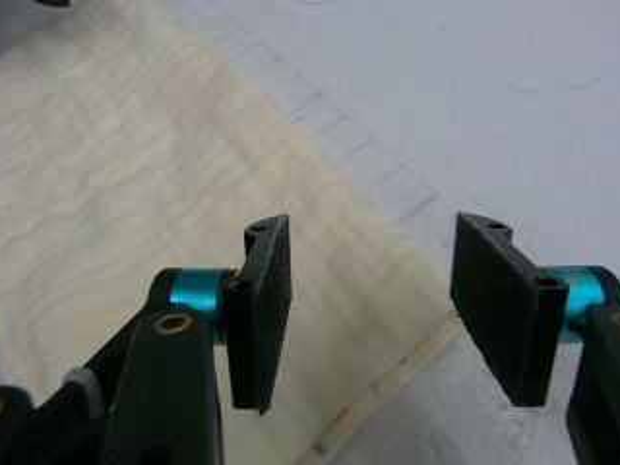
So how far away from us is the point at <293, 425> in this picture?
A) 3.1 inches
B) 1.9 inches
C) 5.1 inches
C
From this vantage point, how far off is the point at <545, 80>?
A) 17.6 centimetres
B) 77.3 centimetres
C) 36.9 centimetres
A
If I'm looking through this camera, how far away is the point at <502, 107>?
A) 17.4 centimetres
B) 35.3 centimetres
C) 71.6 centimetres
A
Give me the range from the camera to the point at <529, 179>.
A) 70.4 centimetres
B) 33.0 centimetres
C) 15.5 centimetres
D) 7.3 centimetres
C
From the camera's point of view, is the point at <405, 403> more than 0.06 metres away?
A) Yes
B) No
A
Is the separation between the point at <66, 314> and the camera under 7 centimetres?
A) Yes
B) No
B
